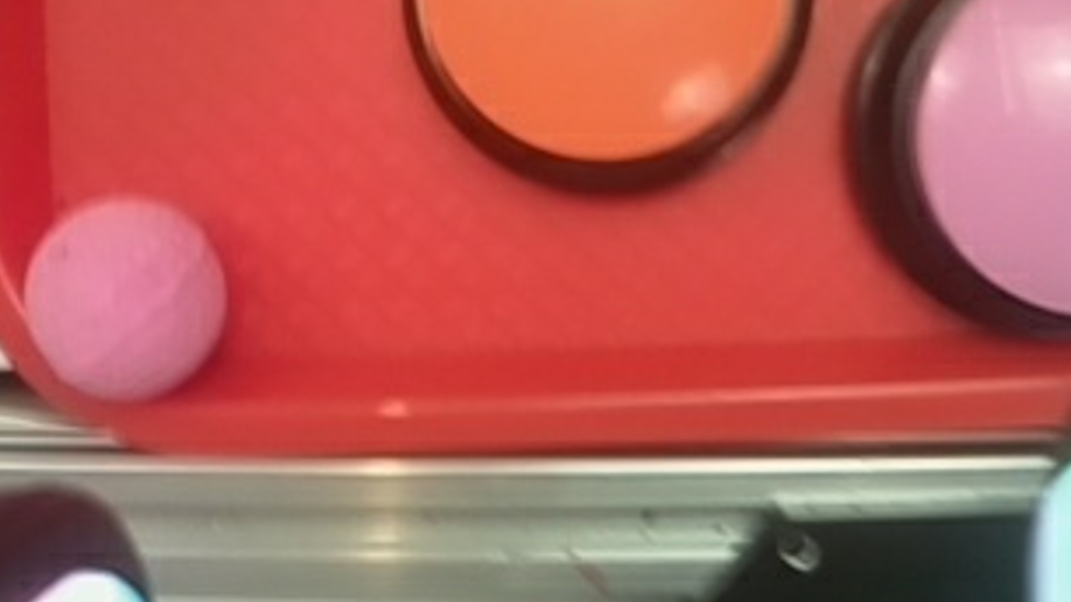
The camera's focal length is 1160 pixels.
Q: Not the length, the width: how wide is the pink ball near 127,302? Roughly is fine.
A: 41 millimetres
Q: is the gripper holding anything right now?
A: No, nothing is being held by the gripper in this view.
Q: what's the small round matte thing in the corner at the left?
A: It's a pink ball.
Q: i need the depth for the pink ball near 127,302
Roughly is fine.
A: 236 millimetres
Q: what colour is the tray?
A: The tray is red.
